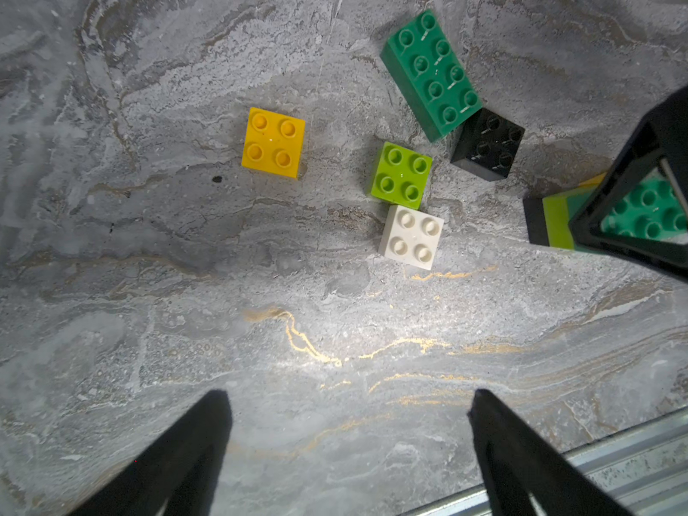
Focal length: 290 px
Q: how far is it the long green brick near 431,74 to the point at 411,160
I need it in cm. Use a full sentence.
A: The straight-line distance between the long green brick near 431,74 and the point at 411,160 is 4.9 centimetres.
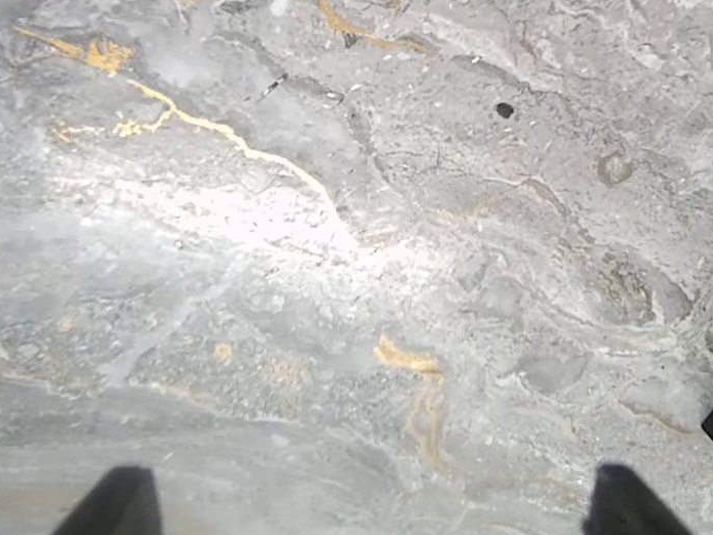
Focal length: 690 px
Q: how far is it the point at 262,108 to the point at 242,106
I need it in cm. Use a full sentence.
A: The straight-line distance between the point at 262,108 and the point at 242,106 is 0.5 centimetres.
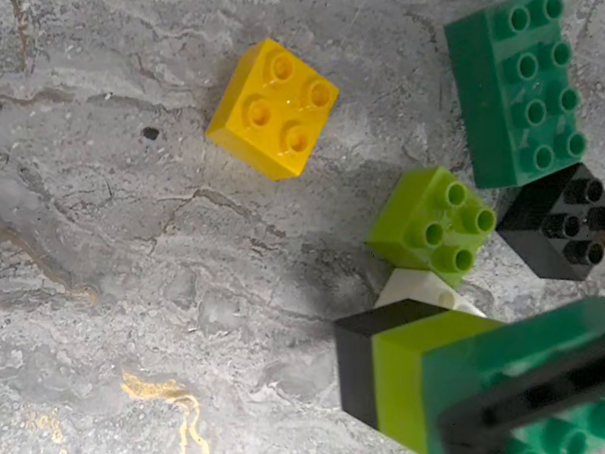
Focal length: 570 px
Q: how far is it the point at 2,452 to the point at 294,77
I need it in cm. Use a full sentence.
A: The straight-line distance between the point at 2,452 and the point at 294,77 is 15.6 centimetres.
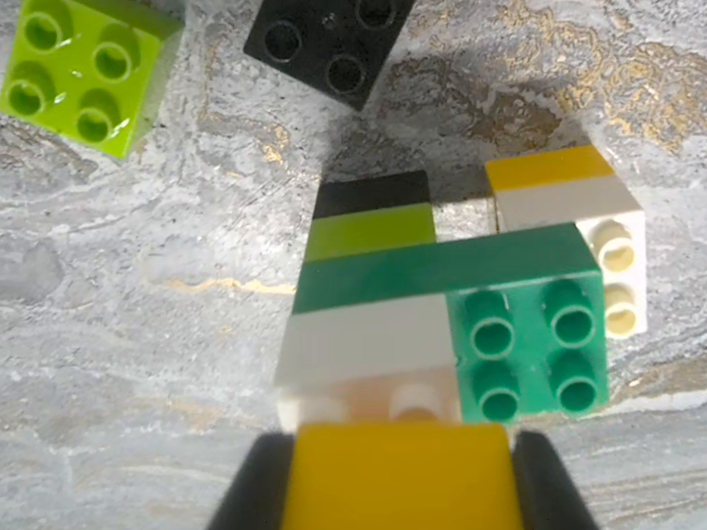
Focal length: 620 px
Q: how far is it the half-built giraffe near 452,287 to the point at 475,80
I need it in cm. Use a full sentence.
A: The straight-line distance between the half-built giraffe near 452,287 and the point at 475,80 is 6.2 centimetres.
